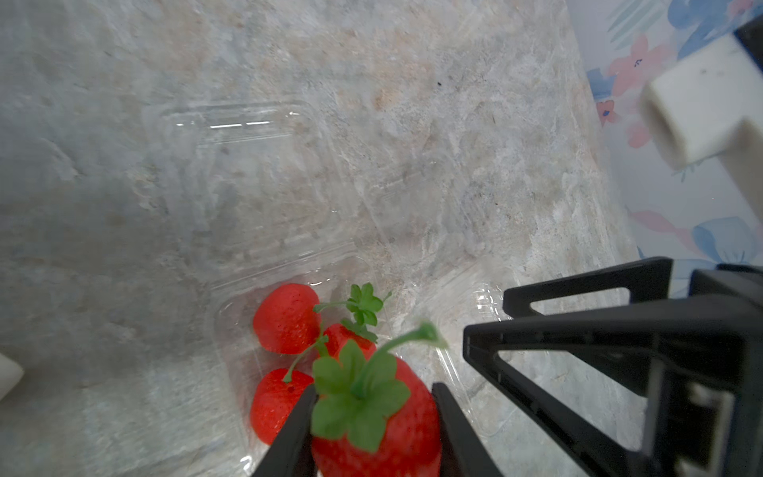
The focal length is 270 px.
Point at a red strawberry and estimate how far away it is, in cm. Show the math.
Location: (287, 322)
Endpoints: (253, 318), (320, 318)
Apparent span = 320 - 253 = 67 px
Actual span: about 3.9 cm
Distance from the camera = focal length * actual span / apparent span = 270 * 3.9 / 67 = 15.7 cm
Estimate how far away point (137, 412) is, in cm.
14.3
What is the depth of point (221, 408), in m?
0.16
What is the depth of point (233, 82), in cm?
19.0
